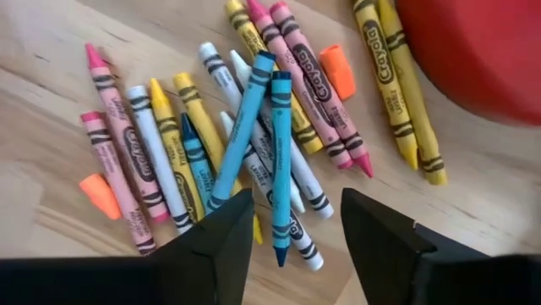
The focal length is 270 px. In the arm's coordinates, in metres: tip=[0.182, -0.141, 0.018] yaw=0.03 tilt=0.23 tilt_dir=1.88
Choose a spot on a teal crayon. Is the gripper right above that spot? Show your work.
Teal crayon: at (281, 88)
Going straight down, the gripper lands at: (300, 183)
Error right in the image ≈ -0.010 m
Error up in the image ≈ 0.044 m
Image right, in the arm's axes = (cos(yaw), sin(yaw)) = (cos(0.03), sin(0.03)) = (1.000, 0.030)
Image up, in the arm's axes = (-sin(yaw), cos(yaw)) = (-0.030, 1.000)
Move = error right * image right + error up * image up = -0.010 * (1.000, 0.030) + 0.044 * (-0.030, 1.000) = (-0.011, 0.044) m
Target = tip + move = (0.182, -0.141) + (-0.011, 0.044) = (0.171, -0.097) m
Distance to move = sqrt((-0.011)^2 + 0.044^2) = 0.045 m
Lined up (within 0.02 m)? 0.045 >= 0.02, so no
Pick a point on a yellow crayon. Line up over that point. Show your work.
Yellow crayon: at (307, 135)
Going straight down, the gripper lands at: (300, 183)
Error right in the image ≈ 0.003 m
Error up in the image ≈ 0.024 m
Image right, in the arm's axes = (cos(yaw), sin(yaw)) = (cos(0.03), sin(0.03)) = (1.000, 0.030)
Image up, in the arm's axes = (-sin(yaw), cos(yaw)) = (-0.030, 1.000)
Move = error right * image right + error up * image up = 0.003 * (1.000, 0.030) + 0.024 * (-0.030, 1.000) = (0.002, 0.024) m
Target = tip + move = (0.182, -0.141) + (0.002, 0.024) = (0.184, -0.117) m
Distance to move = sqrt(0.002^2 + 0.024^2) = 0.024 m
Lined up before moving (within 0.02 m)? 0.024 >= 0.02, so no
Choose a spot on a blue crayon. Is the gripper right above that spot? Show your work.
Blue crayon: at (264, 63)
Going straight down, the gripper lands at: (300, 183)
Error right in the image ≈ -0.016 m
Error up in the image ≈ 0.055 m
Image right, in the arm's axes = (cos(yaw), sin(yaw)) = (cos(0.03), sin(0.03)) = (1.000, 0.030)
Image up, in the arm's axes = (-sin(yaw), cos(yaw)) = (-0.030, 1.000)
Move = error right * image right + error up * image up = -0.016 * (1.000, 0.030) + 0.055 * (-0.030, 1.000) = (-0.018, 0.055) m
Target = tip + move = (0.182, -0.141) + (-0.018, 0.055) = (0.164, -0.086) m
Distance to move = sqrt((-0.018)^2 + 0.055^2) = 0.058 m
Lined up (within 0.02 m)? 0.058 >= 0.02, so no
